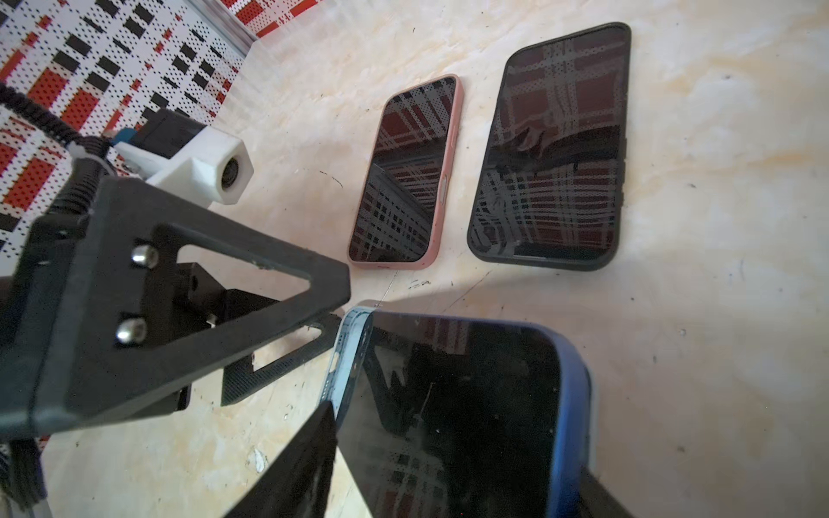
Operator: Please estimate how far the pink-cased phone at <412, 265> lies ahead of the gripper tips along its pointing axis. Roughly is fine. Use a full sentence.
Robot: In the pointing direction, the distance still to close between the jaws and the pink-cased phone at <412, 265> is 4 inches.
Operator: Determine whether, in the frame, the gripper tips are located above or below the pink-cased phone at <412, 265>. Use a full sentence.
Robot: The gripper tips appear below the pink-cased phone at <412, 265> in the frame.
